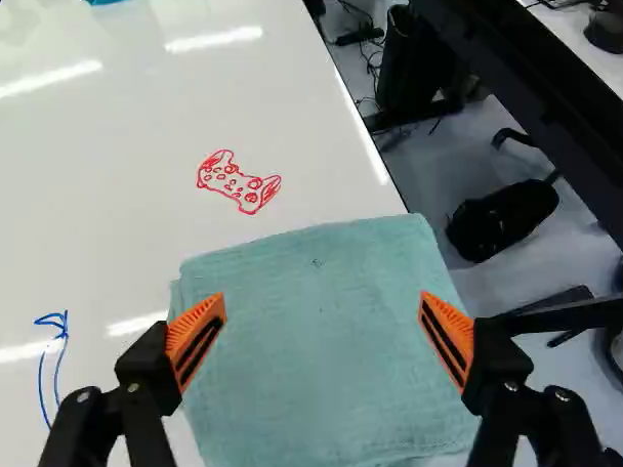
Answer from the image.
Question: Locate a white tabletop with one point. Format: JSON
Answer: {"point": [115, 194]}

Question: Where in the image do you see a red drawing, and how far from the camera (in inches)? Format: JSON
Answer: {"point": [238, 182], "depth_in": 11.3}

Question: How far away does the spot at pixel (360, 7) sit from the point where this was shot? Use inches. Format: JSON
Answer: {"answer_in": 60.7}

